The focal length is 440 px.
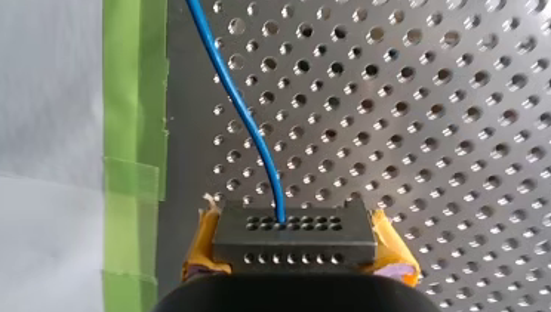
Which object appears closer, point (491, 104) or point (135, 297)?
point (491, 104)

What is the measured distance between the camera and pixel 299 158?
0.285m

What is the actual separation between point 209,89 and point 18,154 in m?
0.154

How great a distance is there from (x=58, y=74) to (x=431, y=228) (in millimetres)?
261

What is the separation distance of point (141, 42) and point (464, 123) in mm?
198

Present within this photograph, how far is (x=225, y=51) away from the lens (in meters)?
0.267

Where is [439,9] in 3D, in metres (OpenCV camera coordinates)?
(0.088, -0.079, 0.241)

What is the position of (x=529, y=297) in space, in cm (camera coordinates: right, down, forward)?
(17.0, 9.5, 29.4)

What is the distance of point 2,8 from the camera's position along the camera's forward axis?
287 millimetres

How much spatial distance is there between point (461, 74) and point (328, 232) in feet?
0.579

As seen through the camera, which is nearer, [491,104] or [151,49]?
[491,104]

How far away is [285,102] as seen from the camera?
0.891 feet

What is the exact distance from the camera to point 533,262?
0.923 feet

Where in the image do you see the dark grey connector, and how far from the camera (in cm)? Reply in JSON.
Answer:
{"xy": [295, 235], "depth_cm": 11.3}

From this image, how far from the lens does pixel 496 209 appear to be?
0.273 m

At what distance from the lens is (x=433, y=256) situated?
29.1cm

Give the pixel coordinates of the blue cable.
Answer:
(228,85)

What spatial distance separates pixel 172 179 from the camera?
303 millimetres

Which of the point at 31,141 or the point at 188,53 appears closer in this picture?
the point at 188,53
